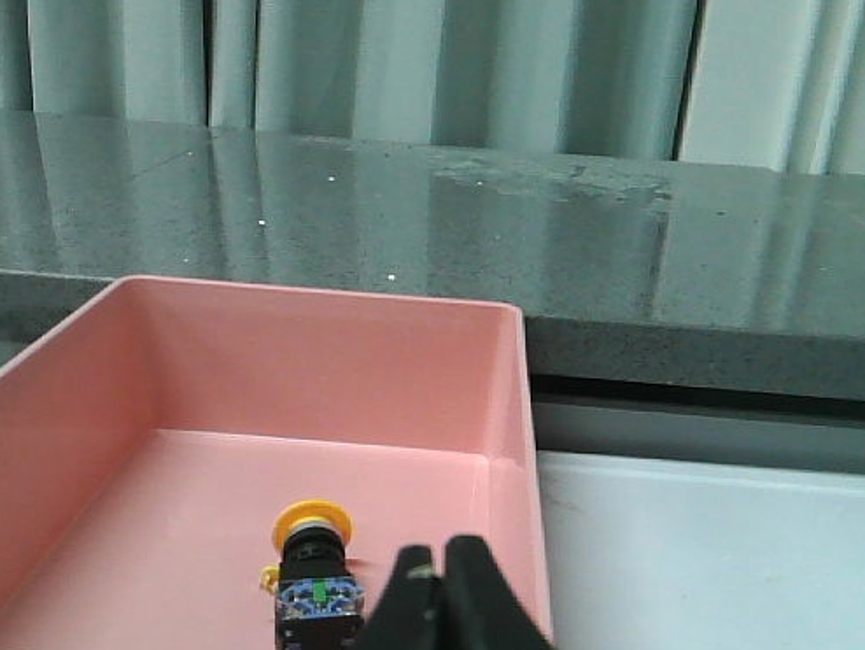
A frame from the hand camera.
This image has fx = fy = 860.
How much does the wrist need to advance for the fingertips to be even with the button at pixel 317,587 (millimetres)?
217mm

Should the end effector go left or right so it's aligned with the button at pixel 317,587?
left

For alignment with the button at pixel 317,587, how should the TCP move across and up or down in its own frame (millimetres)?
left 55mm; down 147mm

